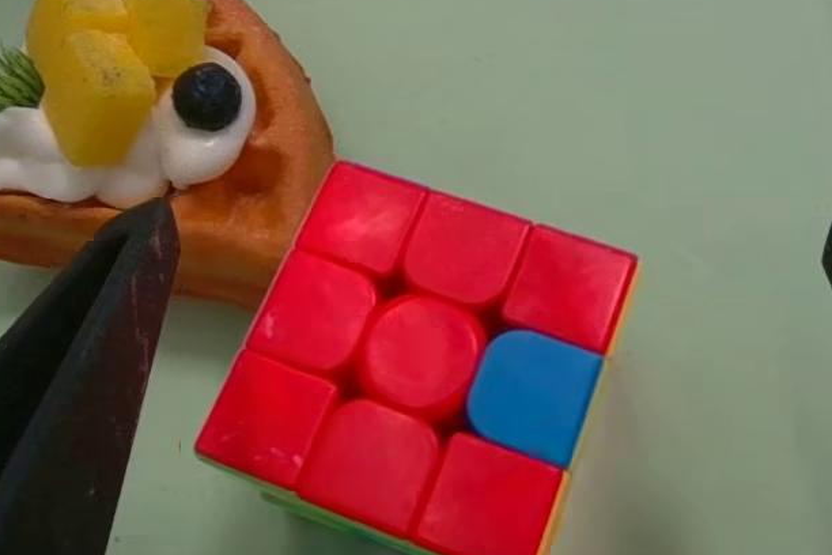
Given the toy pastry at pixel column 143, row 117 and the puzzle cube at pixel column 422, row 376, the farther one from the lens is the toy pastry.
The puzzle cube at pixel column 422, row 376 has a width of 5.6 cm.
